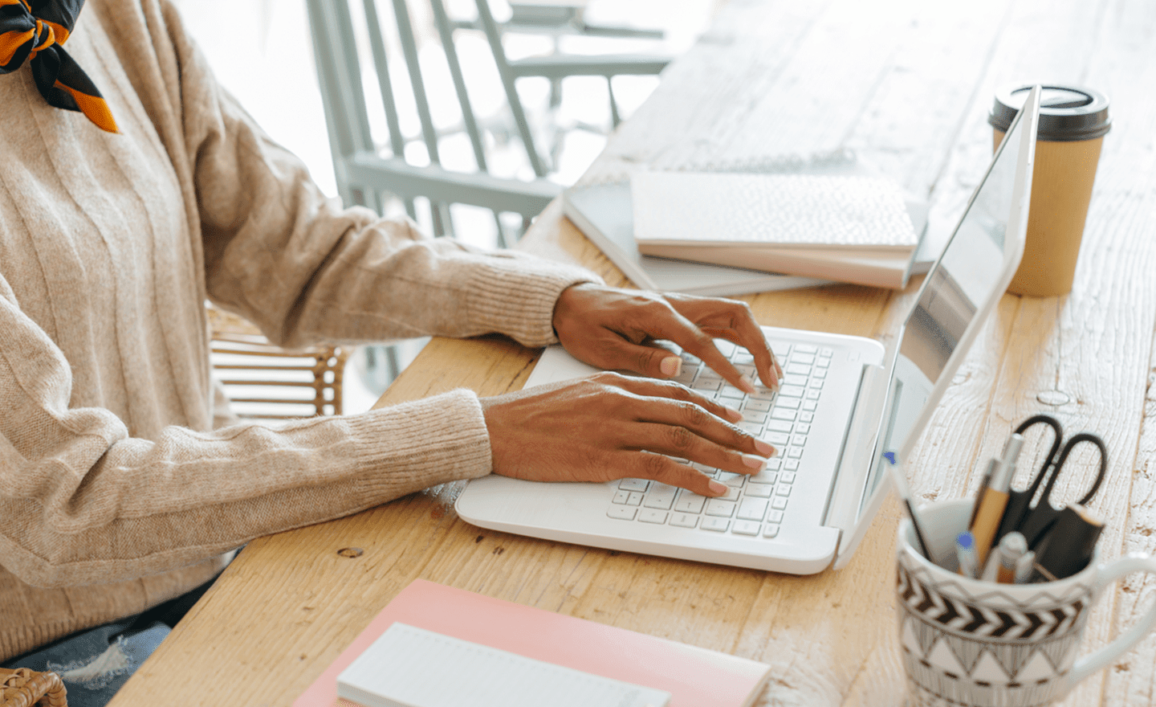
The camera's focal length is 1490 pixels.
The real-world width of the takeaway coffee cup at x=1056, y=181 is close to 9 cm.
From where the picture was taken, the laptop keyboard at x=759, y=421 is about 113 cm away.
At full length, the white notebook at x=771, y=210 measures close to 26 cm.
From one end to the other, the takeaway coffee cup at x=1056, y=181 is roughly 18 cm.
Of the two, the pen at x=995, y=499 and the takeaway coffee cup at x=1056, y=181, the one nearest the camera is the pen.
